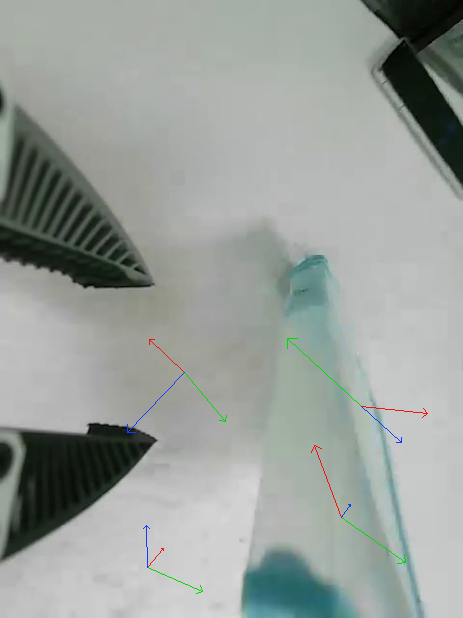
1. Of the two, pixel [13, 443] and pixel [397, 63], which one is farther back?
Pixel [397, 63].
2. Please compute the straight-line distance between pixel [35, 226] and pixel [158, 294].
17.3 cm.
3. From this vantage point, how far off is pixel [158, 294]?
25.8 cm.
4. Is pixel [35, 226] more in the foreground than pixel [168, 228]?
Yep.
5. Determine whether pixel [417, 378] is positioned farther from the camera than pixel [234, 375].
Yep.
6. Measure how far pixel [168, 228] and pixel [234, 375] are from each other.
10.1 cm.
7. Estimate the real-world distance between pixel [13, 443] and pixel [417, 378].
36.0 cm.
